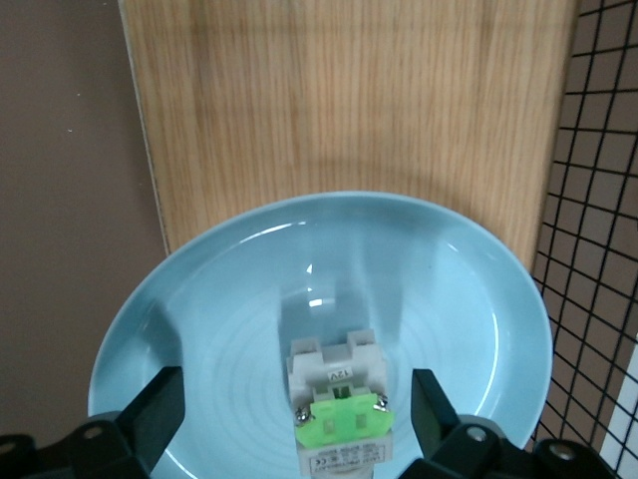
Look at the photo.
**Where does the plate located at (199, 310) sit relative to the end effector, in its frame, along all three axes? Answer in inches.**
Left by 1.3 inches, then up by 1.6 inches, then back by 0.8 inches

**Fingertips: closer than 2 inches to the red button located at (336, 415)?**
Yes

